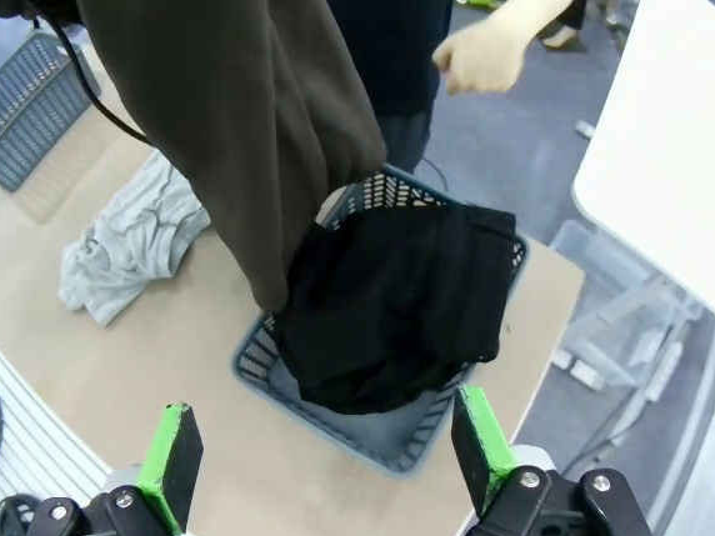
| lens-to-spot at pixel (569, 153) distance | 69.6 inches. |
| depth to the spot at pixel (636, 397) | 54.1 inches. |
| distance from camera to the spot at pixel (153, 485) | 3.7 inches. |
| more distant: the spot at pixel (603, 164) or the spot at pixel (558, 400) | The spot at pixel (558, 400). |
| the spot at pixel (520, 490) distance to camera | 3.4 inches. |
